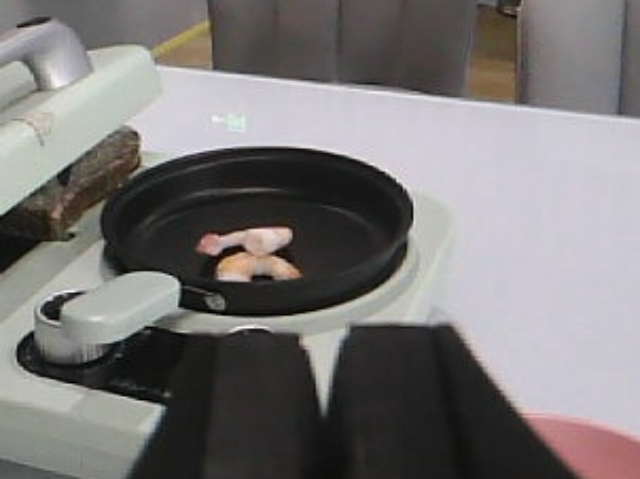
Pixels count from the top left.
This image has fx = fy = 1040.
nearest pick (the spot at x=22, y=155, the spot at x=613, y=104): spot at x=22, y=155
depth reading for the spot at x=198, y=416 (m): 0.096
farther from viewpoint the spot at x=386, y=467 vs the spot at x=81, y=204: spot at x=81, y=204
